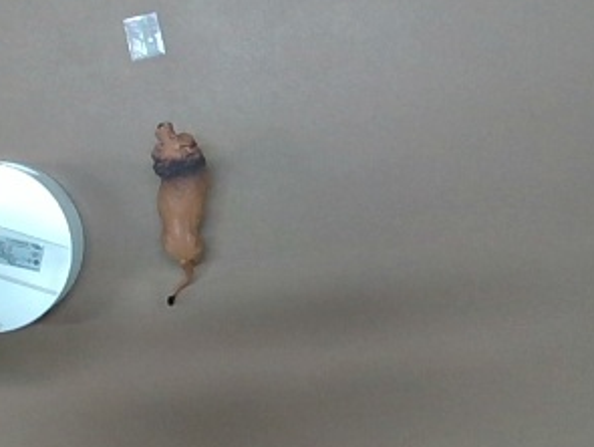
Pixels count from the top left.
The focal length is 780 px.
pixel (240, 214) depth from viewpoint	22 inches
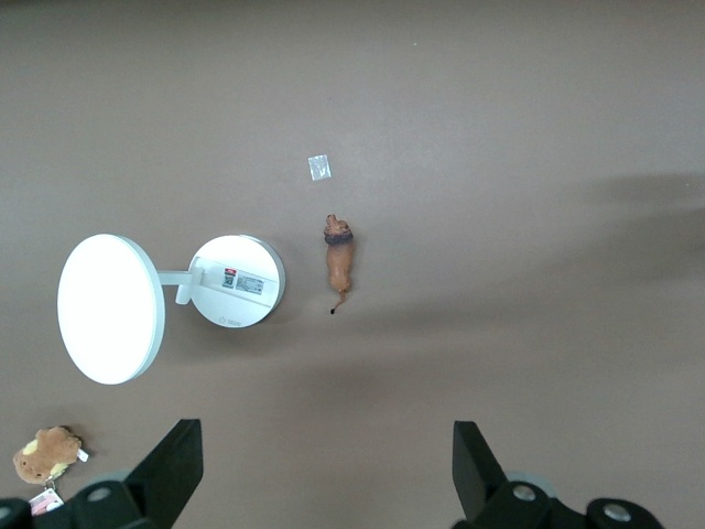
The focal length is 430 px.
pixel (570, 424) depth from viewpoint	22 inches
